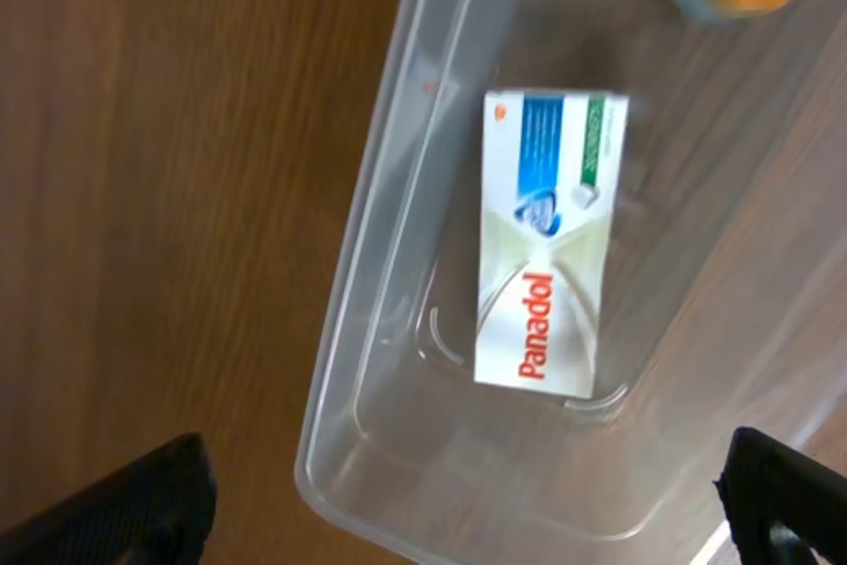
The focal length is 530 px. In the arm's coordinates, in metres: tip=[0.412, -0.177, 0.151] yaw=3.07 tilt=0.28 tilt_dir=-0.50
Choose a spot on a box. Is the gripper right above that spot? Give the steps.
Box: at (545, 240)
Going straight down, the gripper lands at: (552, 254)
Offset right in the image ≈ -0.002 m
Offset up in the image ≈ 0.006 m
Image right, in the arm's axes = (cos(yaw), sin(yaw)) = (cos(3.07), sin(3.07)) = (-0.997, 0.072)
Image up, in the arm's axes = (-sin(yaw), cos(yaw)) = (-0.072, -0.997)
Move = offset right × image right + offset up × image up = -0.002 × (-0.997, 0.072) + 0.006 × (-0.072, -0.997) = (0.002, -0.006) m
Goal = tip + move = (0.412, -0.177) + (0.002, -0.006) = (0.414, -0.183) m
Distance to move = √(0.002² + (-0.006)²) = 0.006 m
Lined up (within 0.02 m)? 0.006 < 0.02, so yes
